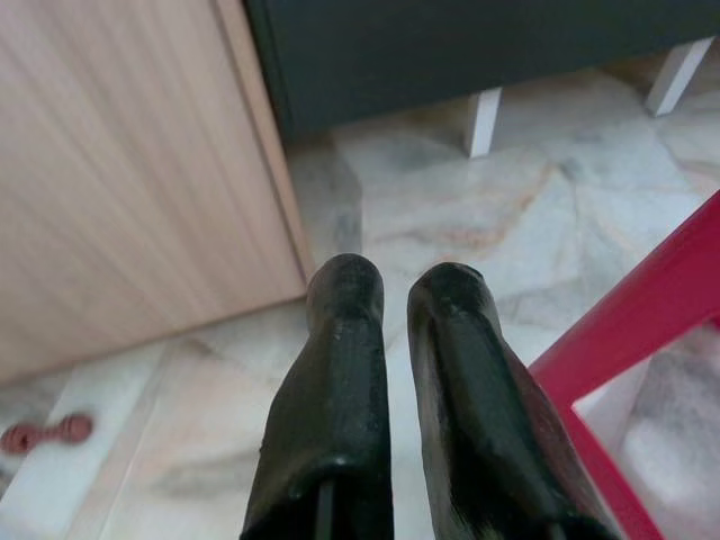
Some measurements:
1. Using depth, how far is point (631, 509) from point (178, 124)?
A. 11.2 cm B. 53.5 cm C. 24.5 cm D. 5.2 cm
B
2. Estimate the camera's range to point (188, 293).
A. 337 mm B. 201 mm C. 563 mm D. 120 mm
C
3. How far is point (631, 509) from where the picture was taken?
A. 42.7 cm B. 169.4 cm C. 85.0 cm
A
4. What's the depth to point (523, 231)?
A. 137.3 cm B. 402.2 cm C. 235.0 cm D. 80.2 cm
D
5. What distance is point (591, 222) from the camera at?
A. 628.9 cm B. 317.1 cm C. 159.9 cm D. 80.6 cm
D
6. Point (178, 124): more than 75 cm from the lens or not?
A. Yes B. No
B
